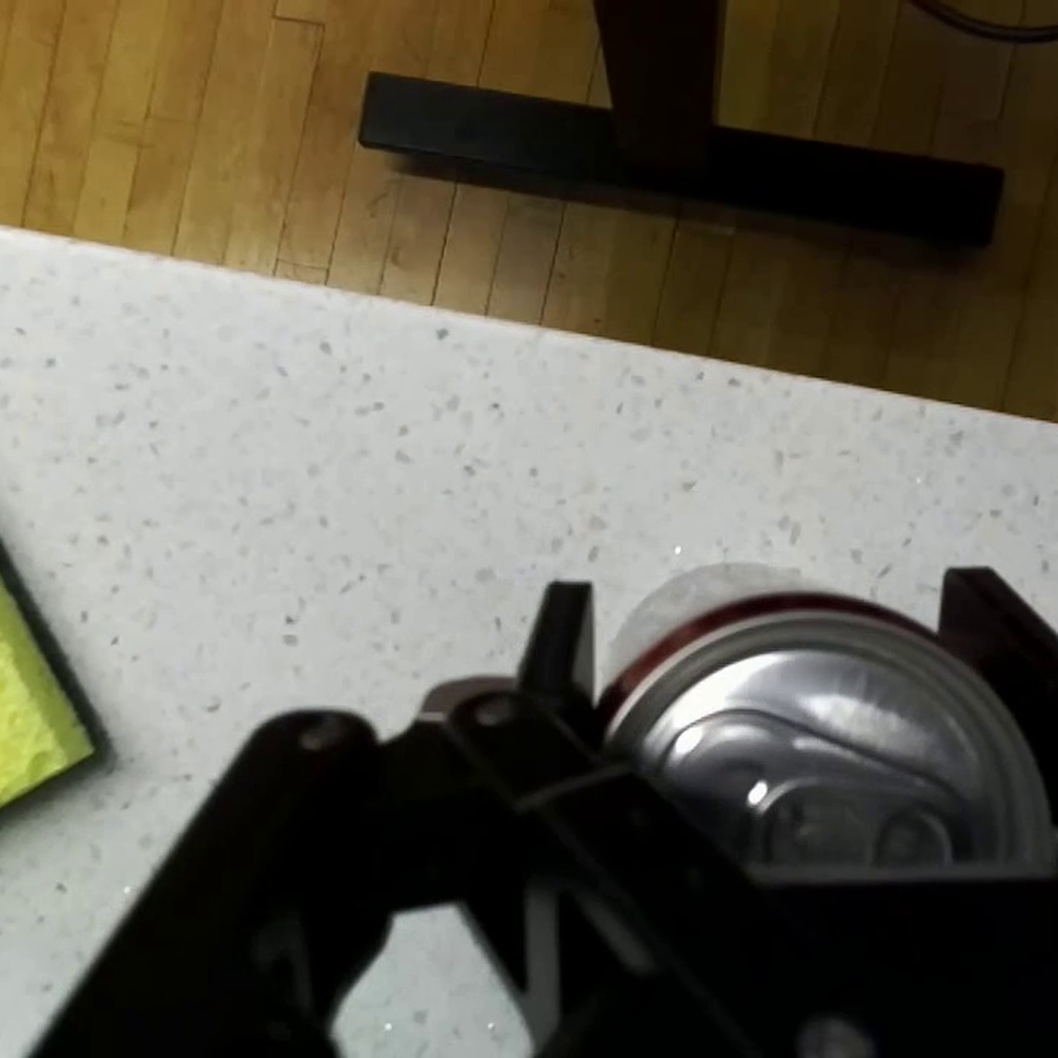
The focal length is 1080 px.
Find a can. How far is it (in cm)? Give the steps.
Location: (811, 725)
Endpoints: (597, 709), (1017, 728)
Span in the image = √((1017 − 597)² + (728 − 709)²) = 420 px
Actual span ≈ 5.1 cm
Depth = focal length × actual span ÷ span in the image = 1080 × 5.1 ÷ 420 = 13.1 cm
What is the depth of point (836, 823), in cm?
12.7
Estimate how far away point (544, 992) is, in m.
0.114
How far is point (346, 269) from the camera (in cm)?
112.1
